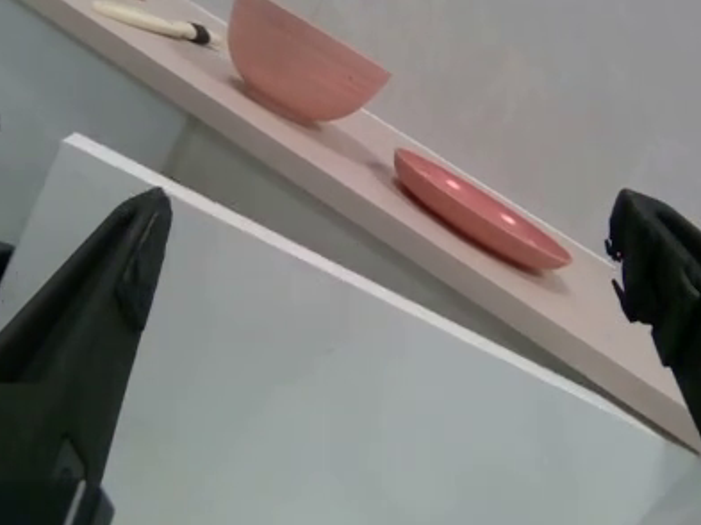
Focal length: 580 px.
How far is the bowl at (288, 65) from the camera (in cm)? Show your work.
Real size ≈ 12.3 cm
Edge pixels: (229, 30), (361, 108)
Apparent size = sqrt((361 - 229)^2 + (108 - 30)^2) = 153 px
Distance from the camera = focal length * real size / apparent size = 580 * 12.3 / 153 = 46.6 cm
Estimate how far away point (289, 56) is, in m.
0.426
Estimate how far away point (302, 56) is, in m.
0.423
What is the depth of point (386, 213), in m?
0.344
